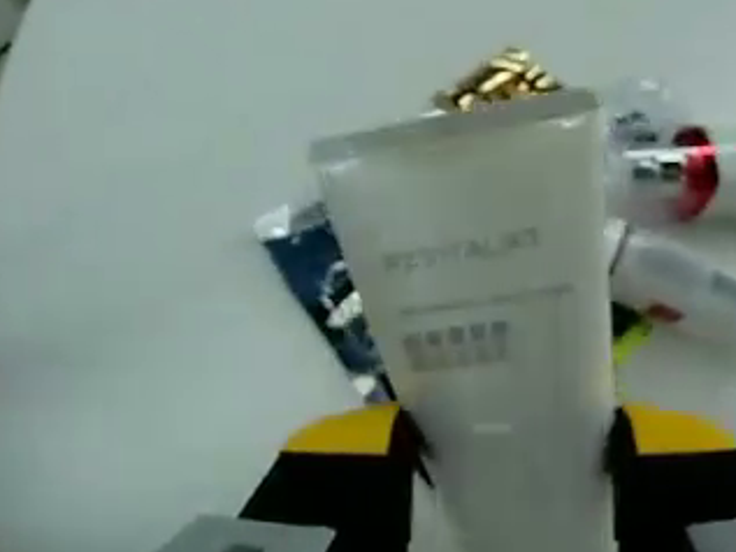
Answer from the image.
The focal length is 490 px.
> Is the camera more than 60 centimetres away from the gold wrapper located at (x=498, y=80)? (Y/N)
N
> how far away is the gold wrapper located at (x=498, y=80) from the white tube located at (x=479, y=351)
21.3 centimetres
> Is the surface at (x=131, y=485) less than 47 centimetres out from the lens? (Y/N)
Y
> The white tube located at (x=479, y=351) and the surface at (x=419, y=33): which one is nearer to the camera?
The white tube located at (x=479, y=351)
